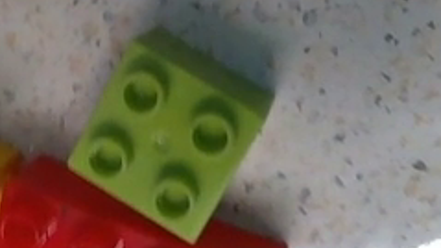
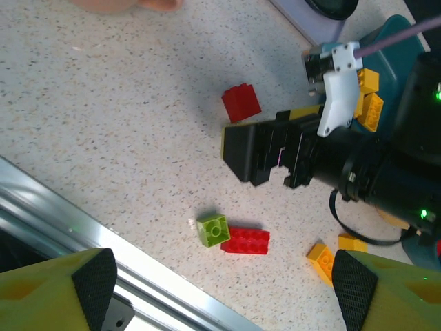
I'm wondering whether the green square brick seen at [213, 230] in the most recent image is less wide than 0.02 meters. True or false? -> False
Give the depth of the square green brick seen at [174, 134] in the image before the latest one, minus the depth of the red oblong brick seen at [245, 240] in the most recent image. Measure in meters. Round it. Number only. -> -0.20
